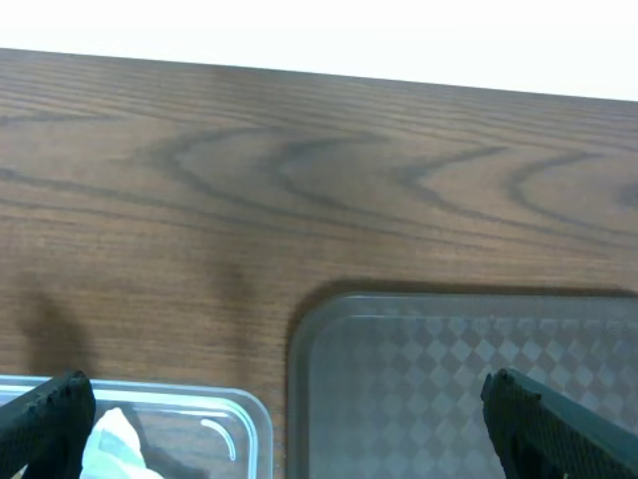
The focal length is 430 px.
Farther one, the spot at (161,270) or the spot at (608,253)?
A: the spot at (608,253) B: the spot at (161,270)
A
At what distance from the camera does the spot at (215,286) appear?
A: 0.304 m B: 0.576 m C: 0.160 m
A
Give me the depth of the spot at (226,109).
A: 0.362 m B: 0.246 m
A
Can you measure the spot at (608,253) to the spot at (161,270)?
A: 0.175 m B: 0.124 m C: 0.351 m D: 0.248 m
C
What depth would a depth sensor at the camera report for the spot at (572,349)?
A: 0.551 m B: 0.323 m
B
How far is the spot at (215,286) located from the spot at (422,329)?
A: 0.150 m B: 0.245 m
A
Give me the range from the camera to the spot at (554,115).
A: 1.023 m B: 0.409 m C: 0.259 m D: 0.647 m
B
